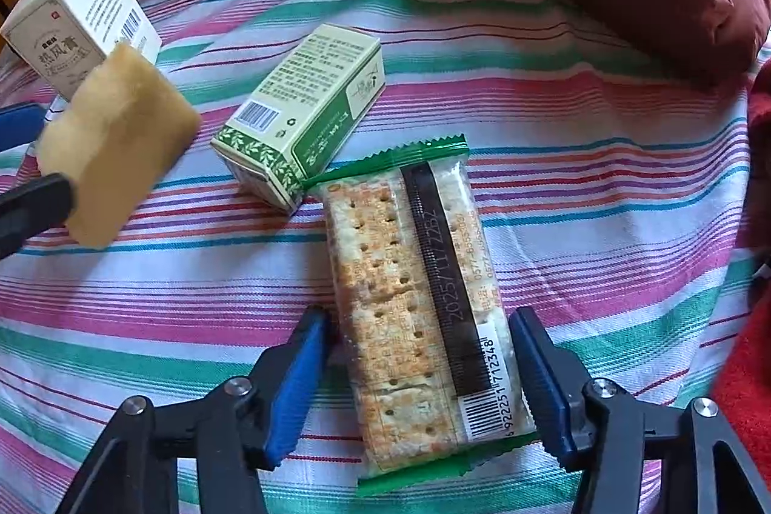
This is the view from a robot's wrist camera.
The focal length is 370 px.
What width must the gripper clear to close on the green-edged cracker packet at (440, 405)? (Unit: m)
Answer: I'd put it at 0.047 m.
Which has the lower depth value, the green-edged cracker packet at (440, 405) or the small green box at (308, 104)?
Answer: I'd say the green-edged cracker packet.
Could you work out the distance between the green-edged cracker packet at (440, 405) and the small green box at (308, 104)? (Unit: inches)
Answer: Around 4.0 in, point to point.
